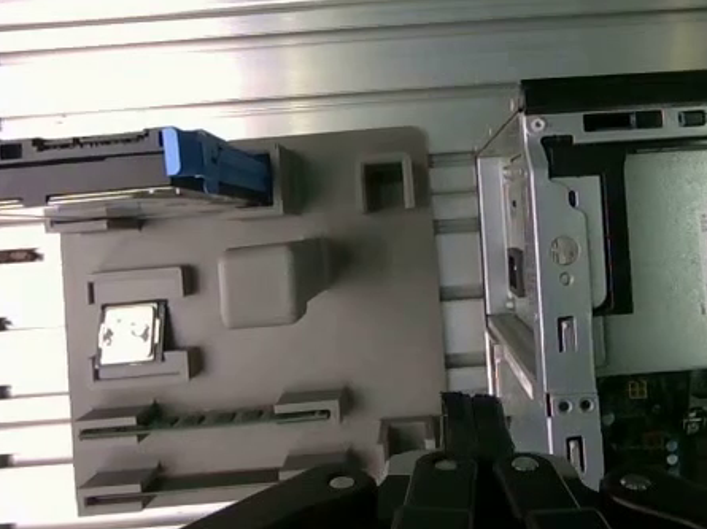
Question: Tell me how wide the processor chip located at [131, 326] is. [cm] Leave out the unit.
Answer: 3.4

